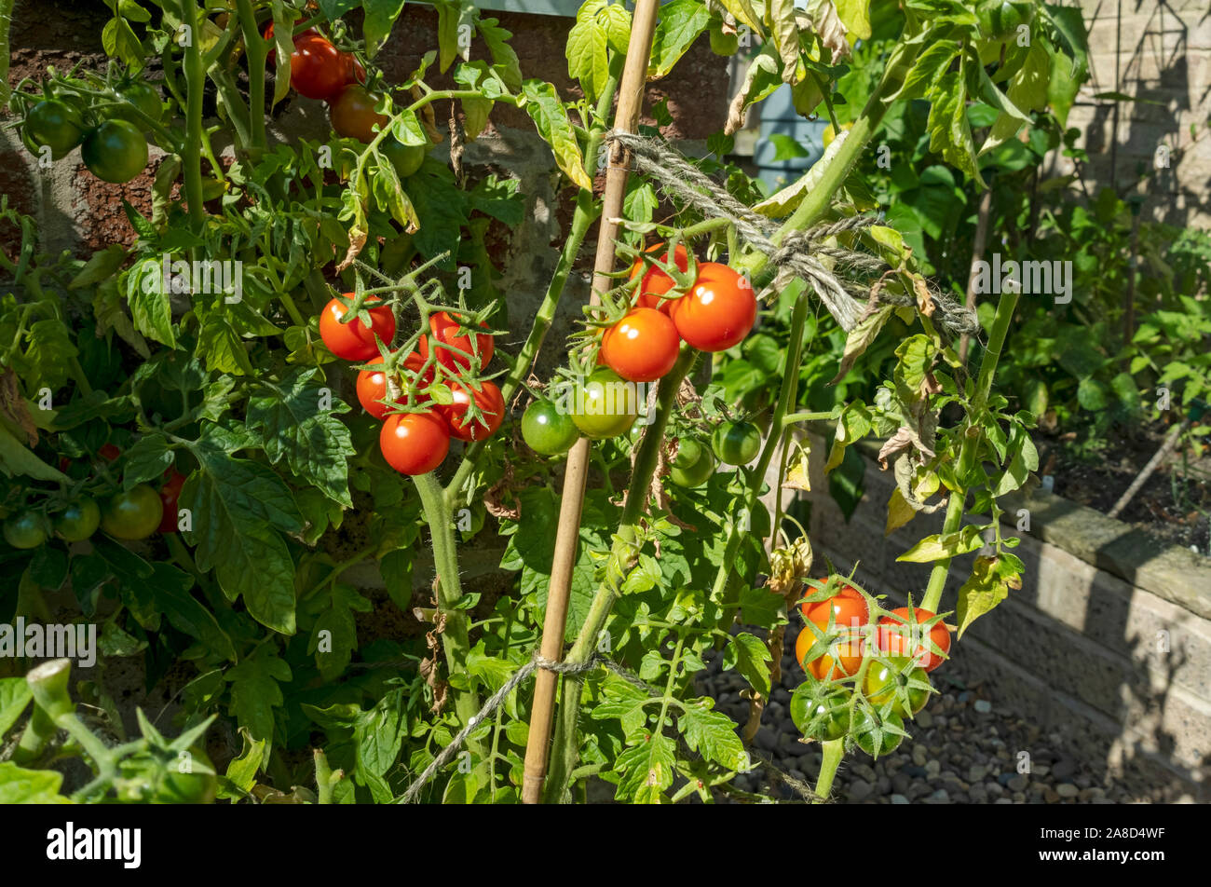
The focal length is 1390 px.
1. How much distance separates the camera from the cluster of red tomatoes at pixel (422, 371)?
Around 595 millimeters.
2. Given the green leaf at pixel (243, 533) and the red tomato at pixel (714, 309), return the one closer to the camera.
The red tomato is the nearer one.
3. How far back from the lens is the surface at (262, 277)?
It's roughly 682 millimeters from the lens.
